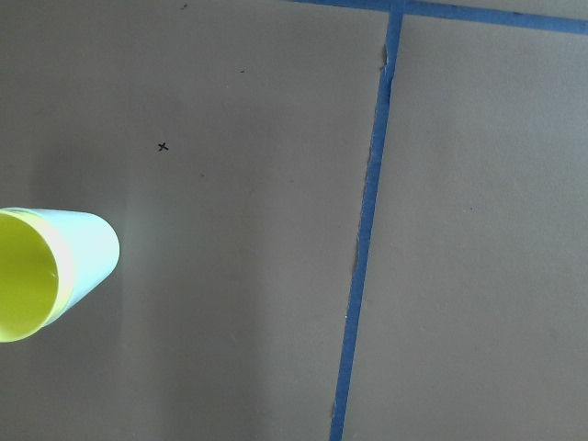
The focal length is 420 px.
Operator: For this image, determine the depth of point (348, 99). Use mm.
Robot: 322 millimeters
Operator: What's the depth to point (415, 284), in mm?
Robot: 335 millimeters
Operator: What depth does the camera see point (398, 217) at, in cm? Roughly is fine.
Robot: 33 centimeters
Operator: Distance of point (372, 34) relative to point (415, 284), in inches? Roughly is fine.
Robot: 8 inches
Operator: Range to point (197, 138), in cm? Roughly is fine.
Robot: 33 centimeters
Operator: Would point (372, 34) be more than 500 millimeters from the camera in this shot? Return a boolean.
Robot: false
